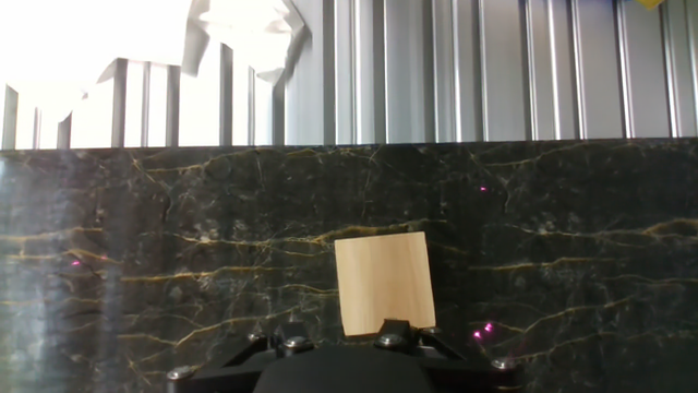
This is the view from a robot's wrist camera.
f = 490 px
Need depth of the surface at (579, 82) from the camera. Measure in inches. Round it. About 16 inches.
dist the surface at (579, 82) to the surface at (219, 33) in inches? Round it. Just about 11 inches.
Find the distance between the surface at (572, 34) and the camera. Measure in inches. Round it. The surface at (572, 34) sits about 16 inches away.
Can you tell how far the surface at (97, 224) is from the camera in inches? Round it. Looks like 14 inches.
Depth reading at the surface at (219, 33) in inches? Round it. About 15 inches from the camera.
